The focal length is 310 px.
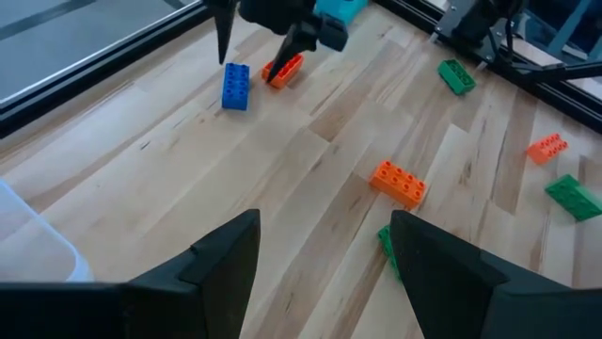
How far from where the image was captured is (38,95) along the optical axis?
1.076ft

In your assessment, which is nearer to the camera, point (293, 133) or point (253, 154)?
point (253, 154)

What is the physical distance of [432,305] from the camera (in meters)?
0.080

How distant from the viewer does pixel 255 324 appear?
279 millimetres

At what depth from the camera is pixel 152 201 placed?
0.313 meters

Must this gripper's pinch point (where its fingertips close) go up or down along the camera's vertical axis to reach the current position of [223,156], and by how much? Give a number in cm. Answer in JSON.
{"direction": "up", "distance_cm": 3.7}

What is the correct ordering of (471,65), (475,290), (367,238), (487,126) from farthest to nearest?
1. (471,65)
2. (487,126)
3. (367,238)
4. (475,290)

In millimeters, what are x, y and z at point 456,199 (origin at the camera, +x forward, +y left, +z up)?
(404, -205, -36)

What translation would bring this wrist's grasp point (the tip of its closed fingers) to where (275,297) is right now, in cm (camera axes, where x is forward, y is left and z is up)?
(18.4, 3.7, -10.2)

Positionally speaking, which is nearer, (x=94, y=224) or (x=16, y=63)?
(x=94, y=224)

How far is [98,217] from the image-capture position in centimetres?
29.3

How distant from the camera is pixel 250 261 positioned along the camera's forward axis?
3.62 inches

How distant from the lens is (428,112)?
47.8 centimetres

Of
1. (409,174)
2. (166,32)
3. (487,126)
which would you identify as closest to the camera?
(409,174)

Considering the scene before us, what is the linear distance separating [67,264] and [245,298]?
268 mm

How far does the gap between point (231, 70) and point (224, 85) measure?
2.7 centimetres

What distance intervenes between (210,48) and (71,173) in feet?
0.808

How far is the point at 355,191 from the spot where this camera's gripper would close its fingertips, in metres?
0.270

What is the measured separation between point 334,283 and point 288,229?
7.4cm

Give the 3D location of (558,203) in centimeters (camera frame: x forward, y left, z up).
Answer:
(44.1, -37.4, -4.6)

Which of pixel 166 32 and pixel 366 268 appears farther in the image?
pixel 166 32

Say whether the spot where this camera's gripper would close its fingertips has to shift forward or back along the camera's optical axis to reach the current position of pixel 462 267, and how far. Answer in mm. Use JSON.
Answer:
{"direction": "back", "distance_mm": 42}

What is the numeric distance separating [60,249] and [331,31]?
1.105ft

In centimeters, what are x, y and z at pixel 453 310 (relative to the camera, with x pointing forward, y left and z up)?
(7.1, -3.5, -3.2)

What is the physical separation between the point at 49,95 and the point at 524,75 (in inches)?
28.77

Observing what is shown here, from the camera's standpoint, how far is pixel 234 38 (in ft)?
1.518

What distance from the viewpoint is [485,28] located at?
1.798 ft
